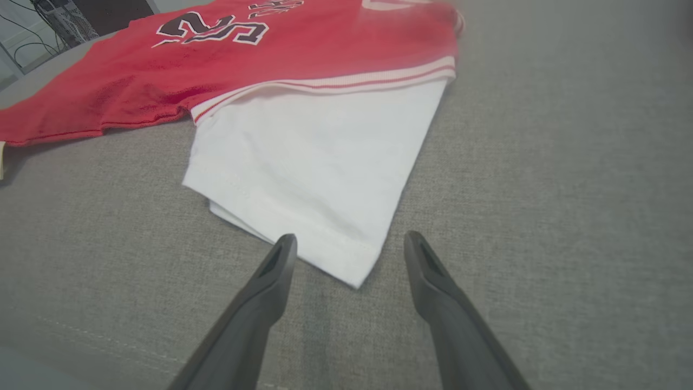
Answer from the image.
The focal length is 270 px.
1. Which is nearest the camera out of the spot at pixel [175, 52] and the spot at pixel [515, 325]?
spot at pixel [515, 325]
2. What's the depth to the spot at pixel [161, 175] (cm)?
16.0
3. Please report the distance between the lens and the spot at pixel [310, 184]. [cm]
12.7
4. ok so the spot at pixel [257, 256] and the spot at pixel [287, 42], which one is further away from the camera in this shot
spot at pixel [287, 42]
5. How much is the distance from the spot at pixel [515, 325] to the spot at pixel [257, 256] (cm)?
10.5
